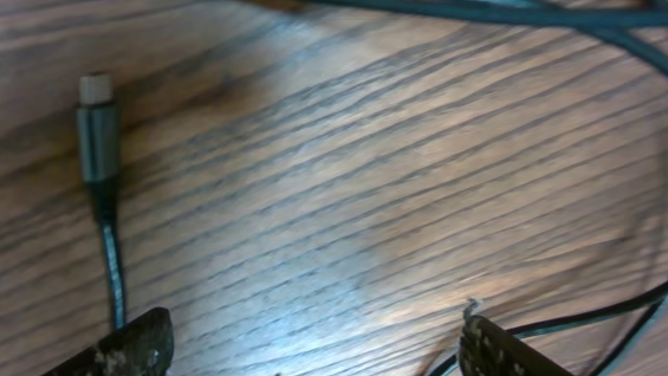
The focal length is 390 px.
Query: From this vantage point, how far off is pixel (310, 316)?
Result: The scene depth at pixel (310, 316) is 147 mm.
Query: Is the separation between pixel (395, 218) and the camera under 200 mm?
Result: Yes.
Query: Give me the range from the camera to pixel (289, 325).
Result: The camera sees pixel (289, 325) at a depth of 146 mm.
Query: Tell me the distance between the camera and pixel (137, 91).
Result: The picture puts pixel (137, 91) at a depth of 110 mm.
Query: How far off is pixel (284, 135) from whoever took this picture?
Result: The camera sees pixel (284, 135) at a depth of 124 mm.
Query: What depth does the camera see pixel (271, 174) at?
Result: By my estimate, pixel (271, 174) is 127 mm from the camera.
